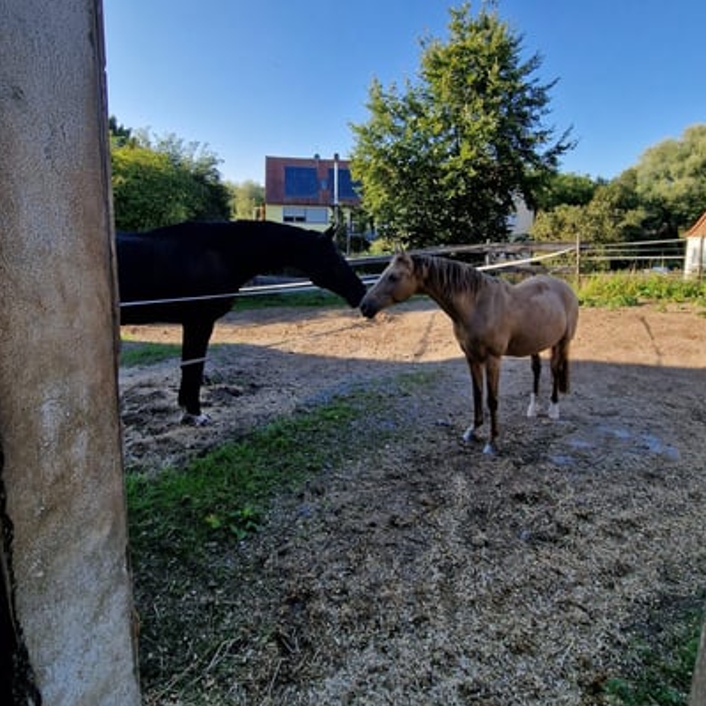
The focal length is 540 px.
Tell me the distance from the viewpoint to the black horse at <216, 276>.
Options: 9.9ft | 4.6ft
Answer:
9.9ft
From the black horse at <216, 276>, how far is pixel <153, 283>?
Options: 0.6ft | 1.1ft | 2.0ft
Answer:
1.1ft
Estimate depth: pixel <252, 243>.
Options: 10.1ft | 5.3ft
Answer:
10.1ft
